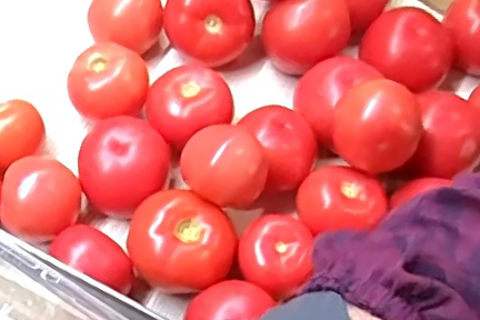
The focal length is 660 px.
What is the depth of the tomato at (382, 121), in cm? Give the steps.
Edge pixels: (378, 78), (378, 175)
True span ≈ 7.5 cm
Span in the image = 175 − 78 = 97 px
Distance = focal length × true span ÷ span in the image = 660 × 7.5 ÷ 97 = 51.0 cm
